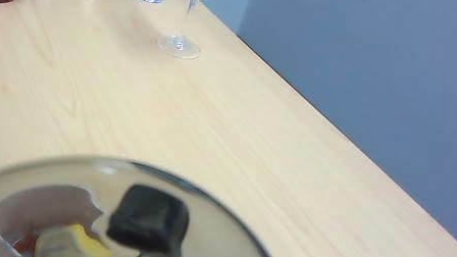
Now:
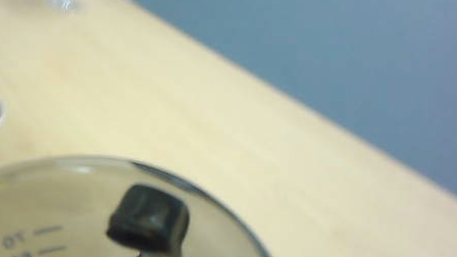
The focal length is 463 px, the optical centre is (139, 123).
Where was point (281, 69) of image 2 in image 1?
[403, 106]
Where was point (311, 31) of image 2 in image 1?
[446, 70]
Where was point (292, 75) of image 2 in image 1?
[415, 115]
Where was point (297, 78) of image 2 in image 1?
[420, 118]
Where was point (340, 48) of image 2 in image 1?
out of view
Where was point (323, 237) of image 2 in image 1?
out of view
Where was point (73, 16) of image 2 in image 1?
[185, 61]
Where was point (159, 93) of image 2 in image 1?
[257, 165]
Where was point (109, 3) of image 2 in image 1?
[223, 45]
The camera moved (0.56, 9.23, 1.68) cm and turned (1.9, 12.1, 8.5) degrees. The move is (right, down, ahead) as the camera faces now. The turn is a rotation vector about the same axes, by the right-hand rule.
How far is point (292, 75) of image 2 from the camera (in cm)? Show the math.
Same point in image 1: (415, 115)
Lens distortion: small
Without the rotation = (415, 115) rotated by (-1.9, -12.1, -8.5) degrees = (293, 100)
Shift in y = 100 - 75 = 25 px
Pixels from centre = 100 - 123 = -23 px
Depth = (focal length * move down - pixels from centre * move ahead) / shift = (463 * 9.23 - (-23) * 1.68) / 25 = (4273.49 - (-38.64)) / 25 = 4312.13 / 25 = 172.5 cm
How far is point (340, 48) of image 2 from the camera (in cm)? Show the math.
Same point in image 1: out of view, so can't triangulate
Depth ≈ 156.1 cm
